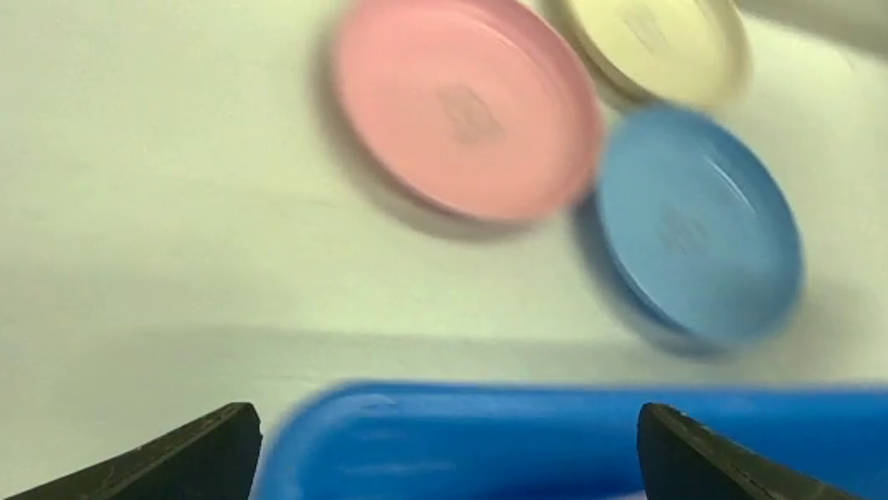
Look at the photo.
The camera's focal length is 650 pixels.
compared to the blue plastic bin at (409, 499), the light blue plate at (700, 230) is more to the right in this shot.
the depth move for the blue plastic bin at (409, 499) to reach the light blue plate at (700, 230), relative to the camera, is farther
In this photo, the way the light blue plate at (700, 230) must go, left or right, to reach the pink plate at (462, 90) is left.
the on-screen vertical direction for getting the blue plastic bin at (409, 499) to the pink plate at (462, 90) is up
Toward the pink plate at (462, 90), the light blue plate at (700, 230) must move in the image in this vertical direction: up.
